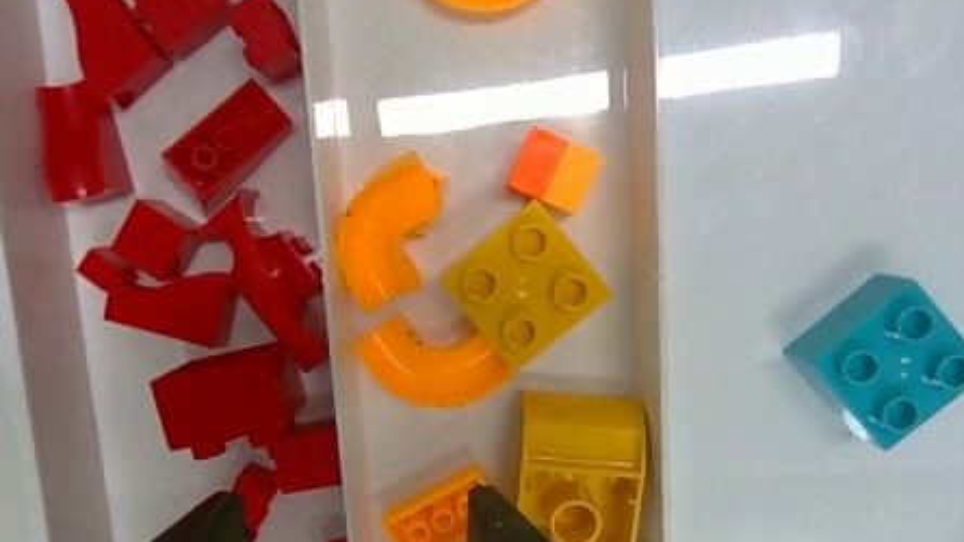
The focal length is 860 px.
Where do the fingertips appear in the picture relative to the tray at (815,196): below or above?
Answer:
below
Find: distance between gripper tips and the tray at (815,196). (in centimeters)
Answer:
15.7
